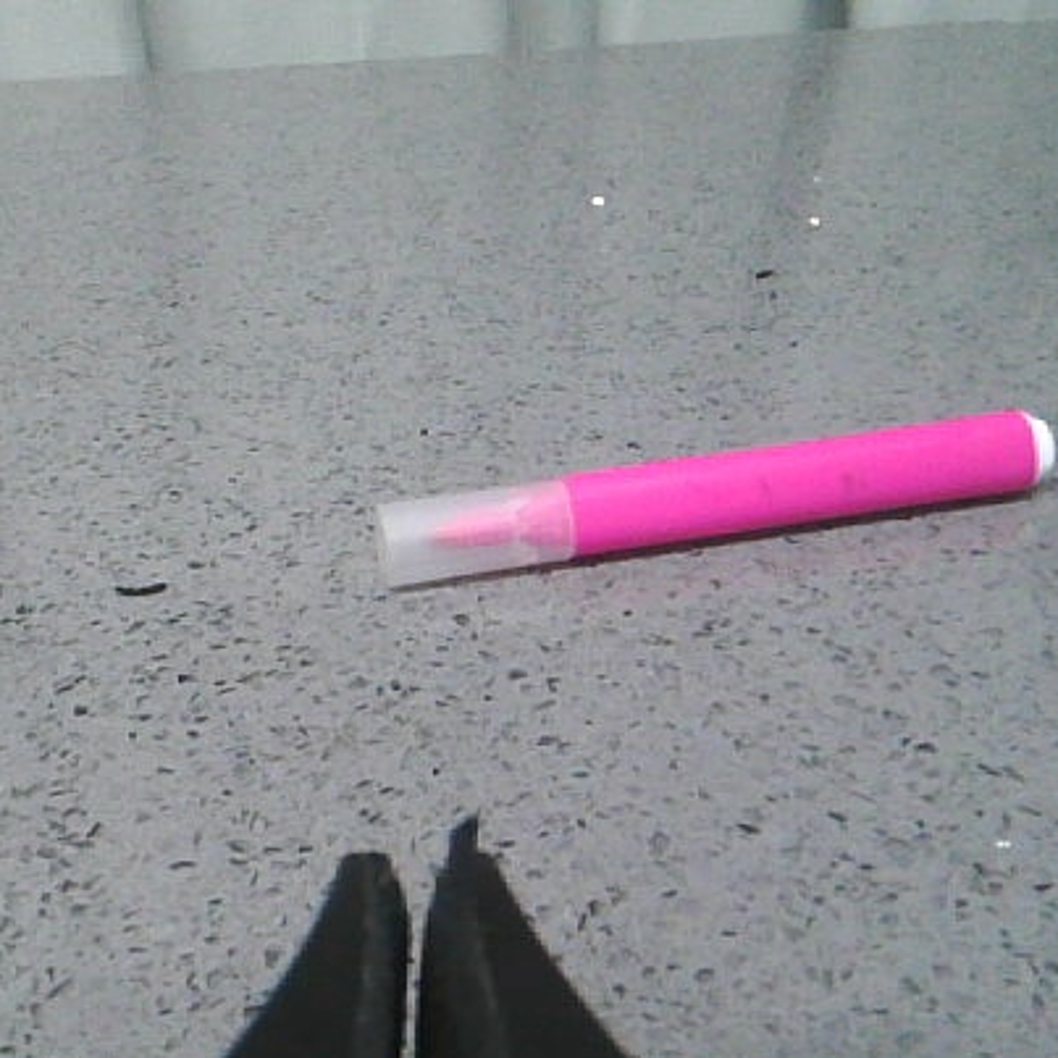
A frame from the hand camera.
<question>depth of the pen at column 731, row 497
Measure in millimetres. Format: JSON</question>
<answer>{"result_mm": 236}</answer>
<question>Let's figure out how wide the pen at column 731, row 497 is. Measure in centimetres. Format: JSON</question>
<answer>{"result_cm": 1.6}</answer>
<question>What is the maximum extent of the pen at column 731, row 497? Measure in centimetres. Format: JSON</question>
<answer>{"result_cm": 12.9}</answer>
